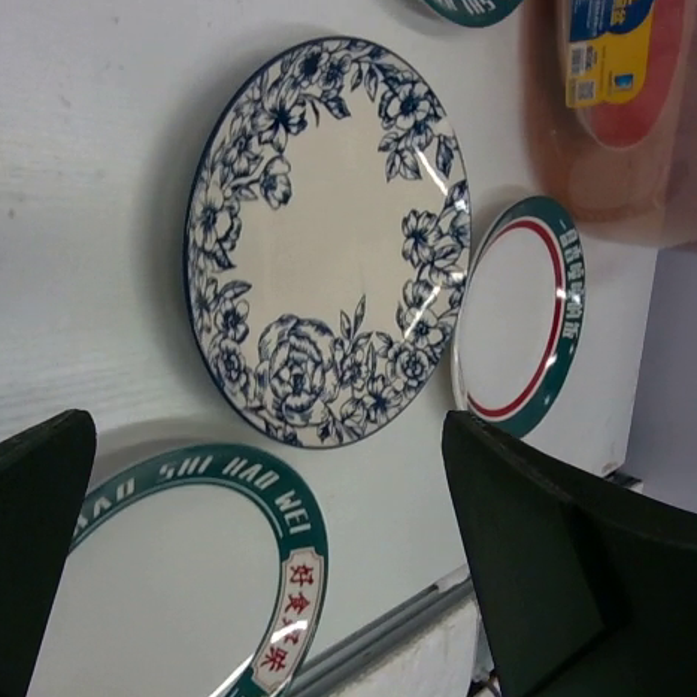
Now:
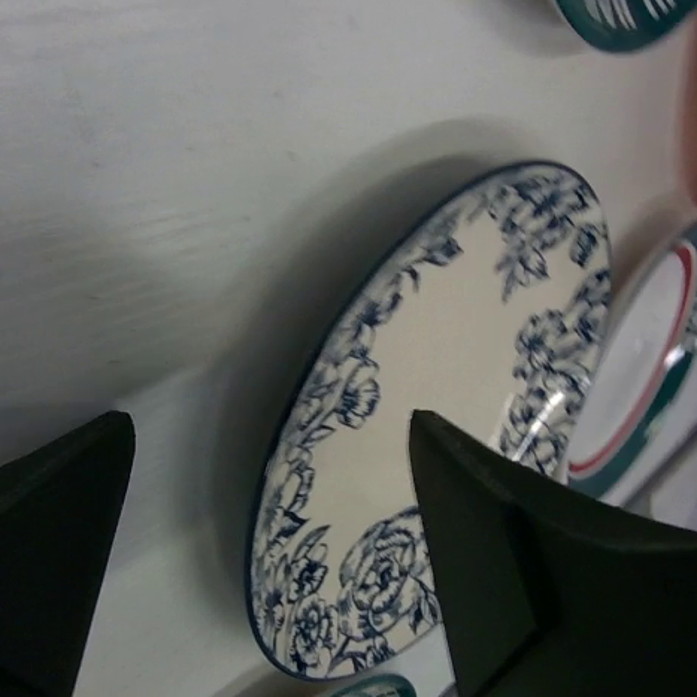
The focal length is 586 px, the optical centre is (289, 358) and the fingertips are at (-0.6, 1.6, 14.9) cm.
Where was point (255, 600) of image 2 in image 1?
[191, 287]
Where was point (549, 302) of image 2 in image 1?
[426, 203]
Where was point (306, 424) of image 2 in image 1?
[236, 174]
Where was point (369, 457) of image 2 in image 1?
[283, 245]
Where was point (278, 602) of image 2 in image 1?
[206, 310]
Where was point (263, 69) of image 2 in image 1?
out of view
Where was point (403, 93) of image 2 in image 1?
out of view
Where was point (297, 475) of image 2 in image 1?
[228, 215]
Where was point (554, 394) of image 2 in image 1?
[437, 287]
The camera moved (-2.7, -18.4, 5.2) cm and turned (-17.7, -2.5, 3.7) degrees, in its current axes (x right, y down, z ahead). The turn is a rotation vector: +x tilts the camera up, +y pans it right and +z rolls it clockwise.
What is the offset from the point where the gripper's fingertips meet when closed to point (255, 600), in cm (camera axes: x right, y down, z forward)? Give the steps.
In image 1: (191, 287)
Lens distortion: small
Without the rotation = (191, 287) rotated by (17.7, 2.5, -3.7) degrees = (199, 97)
Parallax in y = 97 - 600 = -503 px
Pixels from centre = 97 - 358 = -261 px
Depth = (focal length * move down - pixels from centre * move ahead) / parallax = (586 * (-18.4) - (-261) * 5.2) / (-503) = (-10782.4 - (-1357.2)) / (-503) = -9425.2 / (-503) = 18.7 cm
Right of the camera = (x - centre x) * depth / focal length = (255 - 289) * 18.7 / 586 = -1.1 cm
Down from the camera = (y - centre y) * depth / focal length = (600 - 358) * 18.7 / 586 = 7.7 cm
From the fingertips = (right, down, depth) - fingertips = (-1.1, 7.7, 18.7) - (-0.6, 1.6, 14.9) = (-0.5, 6.1, 3.8) cm
Between the fingers? no
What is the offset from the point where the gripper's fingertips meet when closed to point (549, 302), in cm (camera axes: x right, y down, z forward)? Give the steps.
In image 1: (426, 203)
Lens distortion: small
Without the rotation = (426, 203) rotated by (17.7, 2.5, -3.7) degrees = (458, -31)
Parallax in y = -31 - 302 = -333 px
Pixels from centre = -31 - 358 = -389 px
Depth = (focal length * move down - pixels from centre * move ahead) / parallax = (586 * (-18.4) - (-389) * 5.2) / (-333) = (-10782.4 - (-2022.8)) / (-333) = -8759.6 / (-333) = 26.3 cm
Right of the camera: about 11.9 cm
Down from the camera: about -2.5 cm
From the fingertips = (right, down, depth) - fingertips = (11.9, -2.5, 26.3) - (-0.6, 1.6, 14.9) = (12.5, -4.1, 11.4) cm
Between the fingers? no
